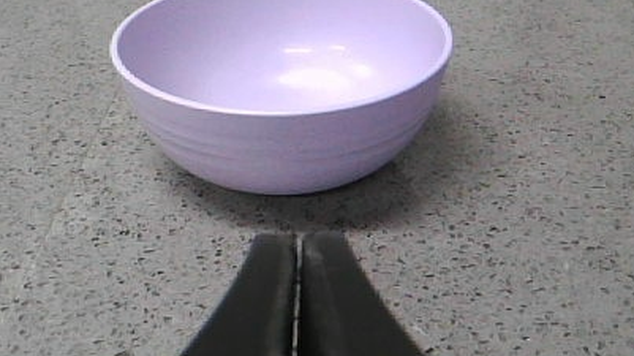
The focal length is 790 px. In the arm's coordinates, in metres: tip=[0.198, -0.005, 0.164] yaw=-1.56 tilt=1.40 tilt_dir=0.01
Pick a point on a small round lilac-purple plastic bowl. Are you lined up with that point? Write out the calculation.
Small round lilac-purple plastic bowl: at (282, 81)
Where the gripper would land if lowered vertically: below the image
Gap right in the image ≈ -0.007 m
Gap up in the image ≈ 0.230 m
Image right, in the arm's axes = (cos(yaw), sin(yaw)) = (cos(-1.56), sin(-1.56)) = (0.011, -1.000)
Image up, in the arm's axes = (-sin(yaw), cos(yaw)) = (1.000, 0.011)
Move = gap right × image right + gap up × image up = -0.007 × (0.011, -1.000) + 0.230 × (1.000, 0.011) = (0.230, 0.010) m
New position = tip + move = (0.198, -0.005) + (0.230, 0.010) = (0.428, 0.005) m
Distance to move = √(0.230² + 0.010²) = 0.230 m
Lined up (within 0.02 m)? 0.230 ≥ 0.02, so no
